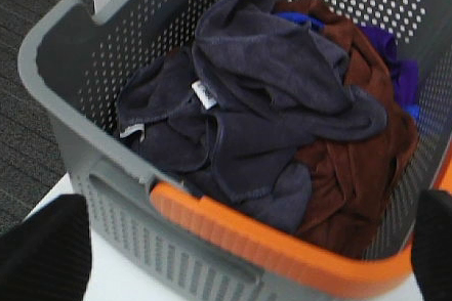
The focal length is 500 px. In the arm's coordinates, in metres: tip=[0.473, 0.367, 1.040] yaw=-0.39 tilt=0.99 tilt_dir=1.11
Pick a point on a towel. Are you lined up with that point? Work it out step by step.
Towel: at (263, 92)
Going straight down, the gripper lands: below the picture
Error right in the picture ≈ 0.044 m
Error up in the picture ≈ 0.211 m
Picture right, in the arm's axes = (cos(yaw), sin(yaw)) = (cos(-0.39), sin(-0.39)) = (0.925, -0.380)
Picture up, in the arm's axes = (-sin(yaw), cos(yaw)) = (0.380, 0.925)
Move = error right × picture right + error up × picture up = 0.044 × (0.925, -0.380) + 0.211 × (0.380, 0.925) = (0.121, 0.178) m
Target = tip + move = (0.473, 0.367) + (0.121, 0.178) = (0.594, 0.545) m
Distance to move = √(0.121² + 0.178²) = 0.215 m
Lined up (within 0.02 m)? 0.215 ≥ 0.02, so no
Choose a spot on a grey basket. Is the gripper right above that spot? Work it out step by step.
Grey basket: at (120, 210)
Going straight down, the gripper lands: below the picture
Error right in the picture ≈ -0.056 m
Error up in the picture ≈ 0.085 m
Picture right, in the arm's axes = (cos(yaw), sin(yaw)) = (cos(-0.39), sin(-0.39)) = (0.925, -0.380)
Picture up, in the arm's axes = (-sin(yaw), cos(yaw)) = (0.380, 0.925)
Move = error right × picture right + error up × picture up = -0.056 × (0.925, -0.380) + 0.085 × (0.380, 0.925) = (-0.020, 0.100) m
Target = tip + move = (0.473, 0.367) + (-0.020, 0.100) = (0.453, 0.467) m
Distance to move = √((-0.020)² + 0.100²) = 0.102 m
Lined up (within 0.02 m)? 0.102 ≥ 0.02, so no
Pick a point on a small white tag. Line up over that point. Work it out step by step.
Small white tag: at (203, 94)
Going straight down, the gripper lands: below the picture
Error right in the picture ≈ -0.007 m
Error up in the picture ≈ 0.211 m
Picture right, in the arm's axes = (cos(yaw), sin(yaw)) = (cos(-0.39), sin(-0.39)) = (0.925, -0.380)
Picture up, in the arm's axes = (-sin(yaw), cos(yaw)) = (0.380, 0.925)
Move = error right × picture right + error up × picture up = -0.007 × (0.925, -0.380) + 0.211 × (0.380, 0.925) = (0.074, 0.198) m
Target = tip + move = (0.473, 0.367) + (0.074, 0.198) = (0.547, 0.565) m
Distance to move = √(0.074² + 0.198²) = 0.211 m
Lined up to begin with (within 0.02 m)? 0.211 ≥ 0.02, so no
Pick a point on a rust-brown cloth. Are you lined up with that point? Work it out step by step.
Rust-brown cloth: at (355, 168)
Going straight down, the gripper lands: below the picture
Error right in the picture ≈ 0.123 m
Error up in the picture ≈ 0.150 m
Picture right, in the arm's axes = (cos(yaw), sin(yaw)) = (cos(-0.39), sin(-0.39)) = (0.925, -0.380)
Picture up, in the arm's axes = (-sin(yaw), cos(yaw)) = (0.380, 0.925)
Move = error right × picture right + error up × picture up = 0.123 × (0.925, -0.380) + 0.150 × (0.380, 0.925) = (0.171, 0.092) m
Target = tip + move = (0.473, 0.367) + (0.171, 0.092) = (0.644, 0.459) m
Distance to move = √(0.171² + 0.092²) = 0.194 m
Lined up (within 0.02 m)? 0.194 ≥ 0.02, so no
